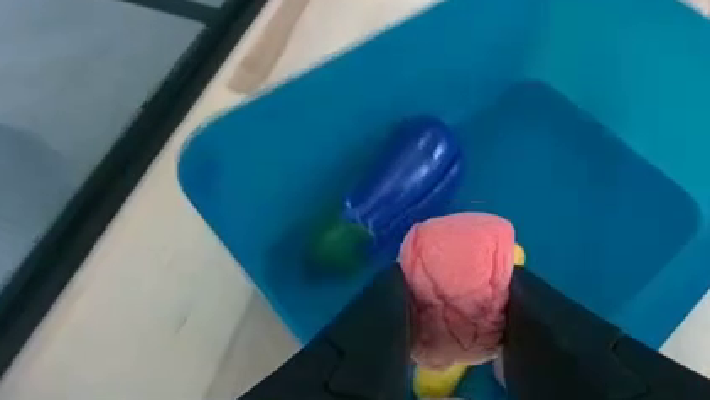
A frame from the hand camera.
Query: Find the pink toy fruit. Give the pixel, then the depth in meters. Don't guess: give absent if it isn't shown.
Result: <457, 284>, 0.099 m
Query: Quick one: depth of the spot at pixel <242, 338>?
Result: 0.198 m
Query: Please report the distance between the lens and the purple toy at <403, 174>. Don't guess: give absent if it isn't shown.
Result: 0.196 m
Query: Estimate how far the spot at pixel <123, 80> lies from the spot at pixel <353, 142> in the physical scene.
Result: 1.399 m
